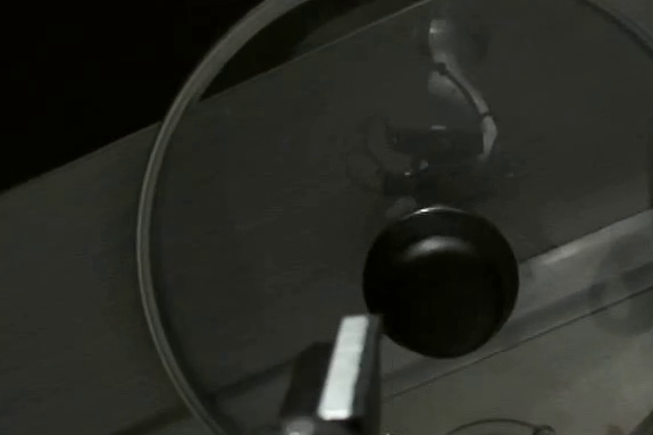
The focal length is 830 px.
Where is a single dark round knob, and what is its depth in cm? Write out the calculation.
Position in the image: (441, 285)
Endpoints: (363, 282), (519, 282)
Apparent size = 519 - 363 = 156 px
True size ~ 5.5 cm
Depth = focal length * true size / apparent size = 830 * 5.5 / 156 = 29.3 cm
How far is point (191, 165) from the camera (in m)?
0.35
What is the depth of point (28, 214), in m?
0.36
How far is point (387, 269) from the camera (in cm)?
29.2
